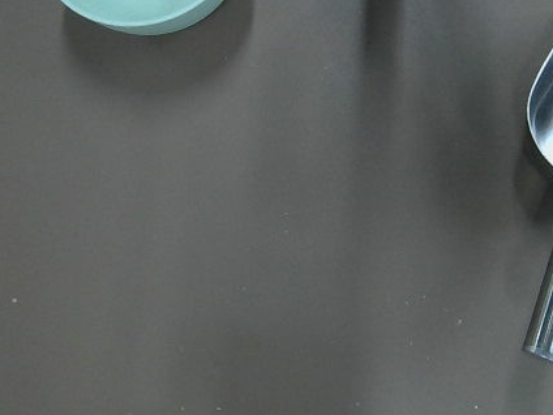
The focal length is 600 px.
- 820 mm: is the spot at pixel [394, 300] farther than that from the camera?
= no
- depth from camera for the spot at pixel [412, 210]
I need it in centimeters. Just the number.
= 37.8
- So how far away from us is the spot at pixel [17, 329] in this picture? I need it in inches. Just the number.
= 16.1
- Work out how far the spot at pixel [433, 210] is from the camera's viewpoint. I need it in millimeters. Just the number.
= 376
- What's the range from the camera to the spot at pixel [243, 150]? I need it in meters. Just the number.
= 0.401
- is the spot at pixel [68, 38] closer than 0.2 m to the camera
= no
